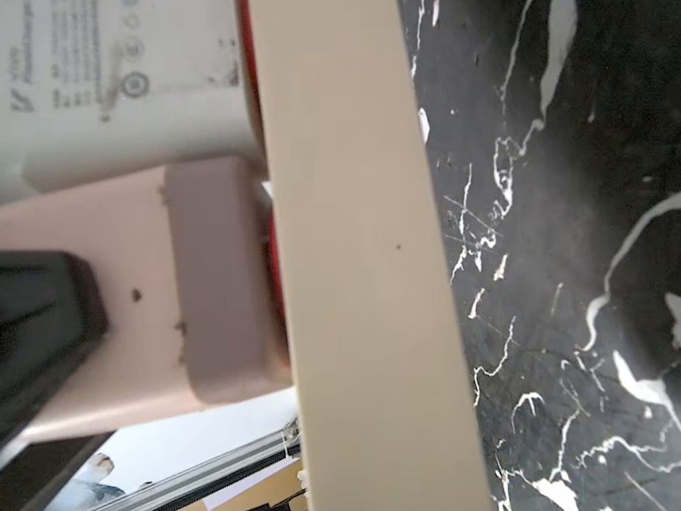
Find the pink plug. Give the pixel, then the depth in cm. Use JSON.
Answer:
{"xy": [146, 298], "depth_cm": 8.0}

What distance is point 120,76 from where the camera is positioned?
91mm

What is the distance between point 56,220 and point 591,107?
0.10m

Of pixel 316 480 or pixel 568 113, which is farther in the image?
pixel 568 113

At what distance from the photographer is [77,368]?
0.254ft

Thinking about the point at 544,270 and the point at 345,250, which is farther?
the point at 544,270

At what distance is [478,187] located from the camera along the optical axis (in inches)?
5.51

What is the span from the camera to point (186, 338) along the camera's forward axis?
0.253 feet

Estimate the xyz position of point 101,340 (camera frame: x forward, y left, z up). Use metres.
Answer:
(0.079, 0.036, -0.013)

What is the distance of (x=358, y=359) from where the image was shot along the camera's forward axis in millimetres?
68

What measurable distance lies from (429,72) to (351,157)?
0.305 ft

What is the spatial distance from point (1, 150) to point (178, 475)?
2.494 feet

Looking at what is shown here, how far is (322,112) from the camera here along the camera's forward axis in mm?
77

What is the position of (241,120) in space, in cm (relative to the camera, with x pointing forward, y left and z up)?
(8.6, 1.6, 2.2)

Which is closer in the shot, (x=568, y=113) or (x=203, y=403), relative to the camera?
(x=203, y=403)

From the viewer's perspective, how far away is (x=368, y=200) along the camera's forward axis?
0.239ft

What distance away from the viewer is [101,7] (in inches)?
3.76
